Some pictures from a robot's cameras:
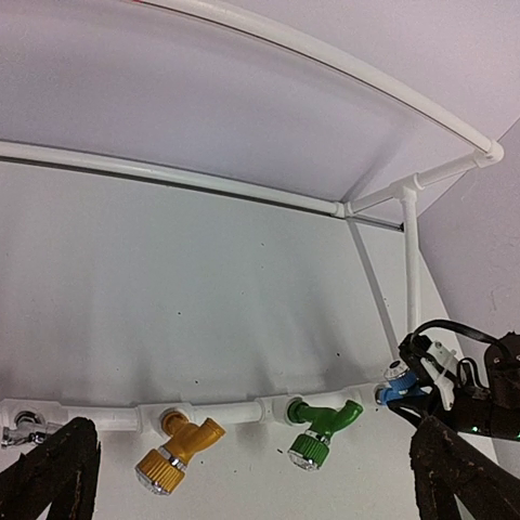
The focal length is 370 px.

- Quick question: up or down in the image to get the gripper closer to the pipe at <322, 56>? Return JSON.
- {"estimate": "up"}
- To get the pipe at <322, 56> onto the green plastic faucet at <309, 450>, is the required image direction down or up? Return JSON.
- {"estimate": "down"}
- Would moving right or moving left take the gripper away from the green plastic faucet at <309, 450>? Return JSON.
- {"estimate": "left"}
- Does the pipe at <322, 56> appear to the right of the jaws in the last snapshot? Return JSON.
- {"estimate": true}
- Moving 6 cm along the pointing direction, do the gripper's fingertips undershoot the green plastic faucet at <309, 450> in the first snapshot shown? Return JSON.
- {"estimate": true}
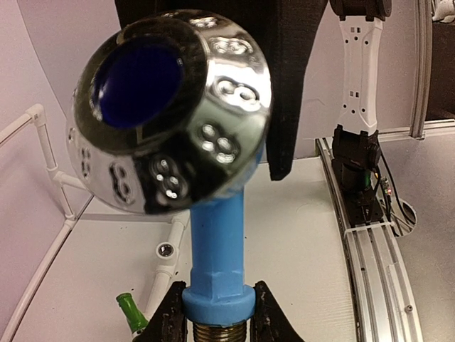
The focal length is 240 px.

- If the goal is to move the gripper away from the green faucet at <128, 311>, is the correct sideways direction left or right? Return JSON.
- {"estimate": "right"}
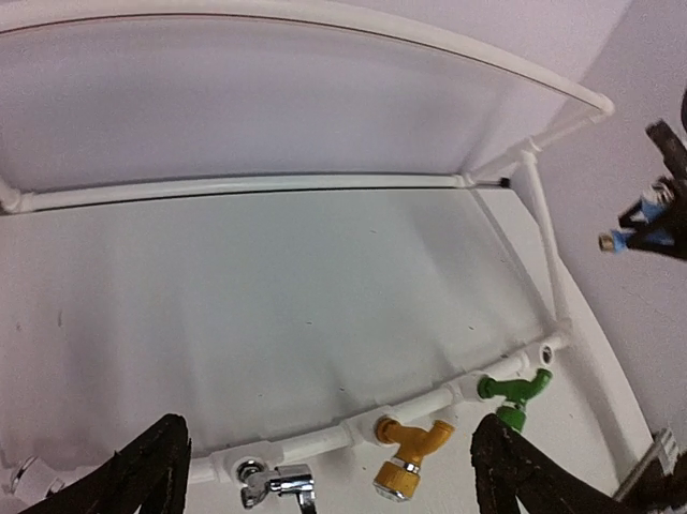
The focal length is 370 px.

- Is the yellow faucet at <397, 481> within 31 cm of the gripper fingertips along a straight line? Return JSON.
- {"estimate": true}
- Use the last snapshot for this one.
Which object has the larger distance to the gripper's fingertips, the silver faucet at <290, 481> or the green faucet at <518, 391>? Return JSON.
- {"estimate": "green faucet"}
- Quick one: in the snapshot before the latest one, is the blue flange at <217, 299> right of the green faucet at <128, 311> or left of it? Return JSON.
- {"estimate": "right"}
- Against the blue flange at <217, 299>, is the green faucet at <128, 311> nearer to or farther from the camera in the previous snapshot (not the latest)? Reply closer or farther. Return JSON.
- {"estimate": "farther"}
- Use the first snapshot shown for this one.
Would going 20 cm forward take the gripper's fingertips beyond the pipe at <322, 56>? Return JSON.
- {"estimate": false}
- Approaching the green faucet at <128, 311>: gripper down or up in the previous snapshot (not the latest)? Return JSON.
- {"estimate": "down"}
